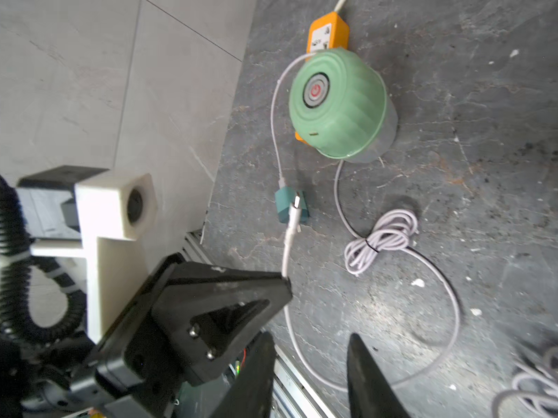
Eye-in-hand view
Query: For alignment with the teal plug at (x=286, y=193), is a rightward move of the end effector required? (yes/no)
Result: No.
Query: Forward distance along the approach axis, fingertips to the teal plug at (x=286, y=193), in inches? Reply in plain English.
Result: For the fingertips to be even with the teal plug at (x=286, y=193), the arm must advance 9.7 inches.
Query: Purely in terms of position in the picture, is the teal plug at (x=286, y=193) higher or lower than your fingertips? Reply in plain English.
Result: The teal plug at (x=286, y=193) is higher in the picture.
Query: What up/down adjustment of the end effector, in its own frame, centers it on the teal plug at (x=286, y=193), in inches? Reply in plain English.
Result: The gripper's vertical error to the teal plug at (x=286, y=193), expressed in its own frame, is 1.7 inches down.
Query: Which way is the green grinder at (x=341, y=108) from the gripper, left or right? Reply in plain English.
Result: In the photo, the green grinder at (x=341, y=108) is found to the right of the gripper.
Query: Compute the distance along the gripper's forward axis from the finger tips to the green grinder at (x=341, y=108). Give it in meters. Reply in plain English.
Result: Only counting the approach direction, the green grinder at (x=341, y=108) is forward of the fingertip plane by 0.143 meters.
